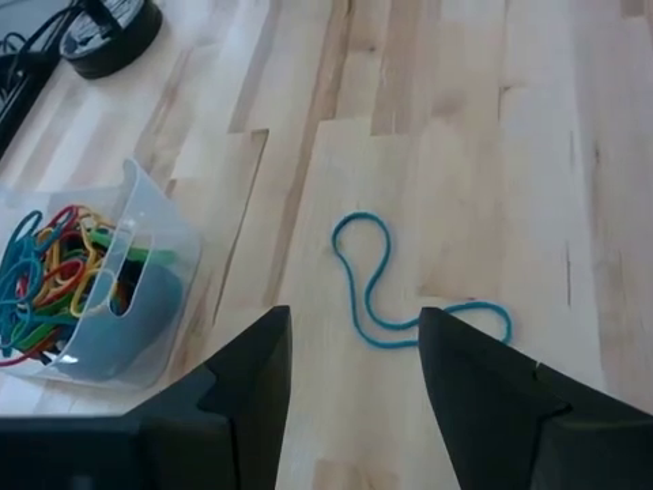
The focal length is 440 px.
> Which is the more distant of the point at column 236, row 222 and the point at column 637, row 398? Use a full sentence.
Of the point at column 236, row 222 and the point at column 637, row 398, the one farther from the camera is the point at column 236, row 222.
> How far into the scene is the point at column 561, row 176, counting from the camera? A rough figure will do. Use a full sentence.
The camera sees the point at column 561, row 176 at a depth of 258mm.
> Quick one: depth of the point at column 533, row 253? A rough figure will do. Use a full sentence.
The estimated depth of the point at column 533, row 253 from the camera is 242mm.
> Is the point at column 123, row 241 less than 420mm out from the lens?
Yes.
